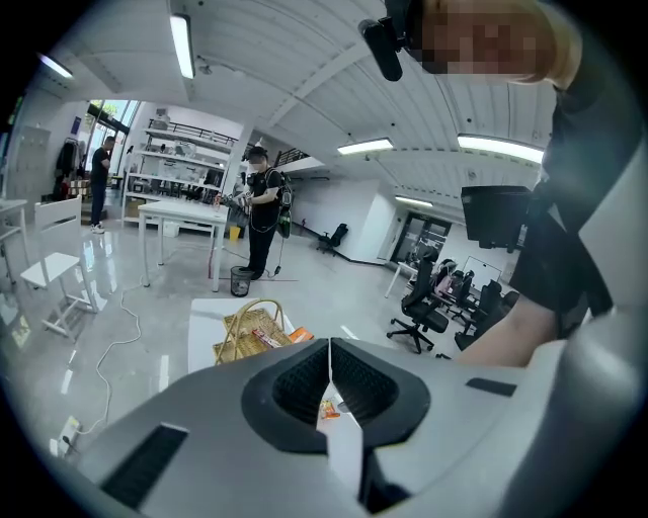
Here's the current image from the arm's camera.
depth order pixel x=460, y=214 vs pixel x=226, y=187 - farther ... pixel x=460, y=214
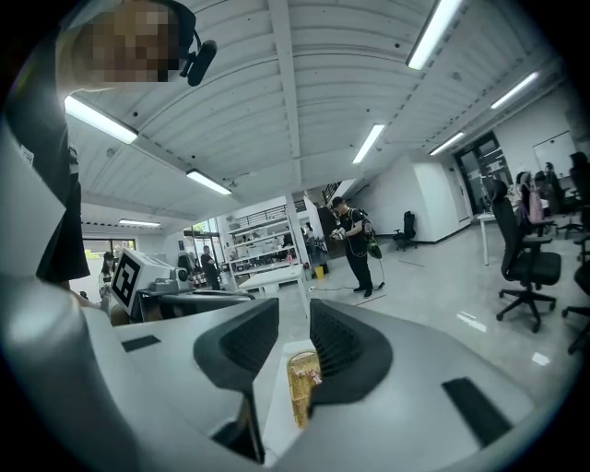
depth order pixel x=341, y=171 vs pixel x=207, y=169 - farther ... pixel x=341, y=171
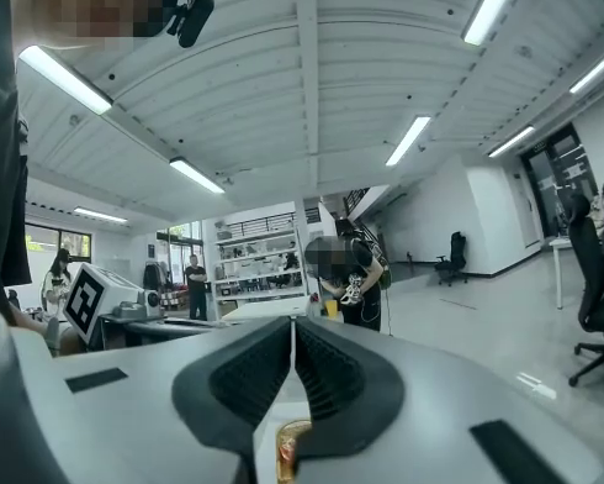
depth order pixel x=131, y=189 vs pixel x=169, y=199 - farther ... pixel x=169, y=199
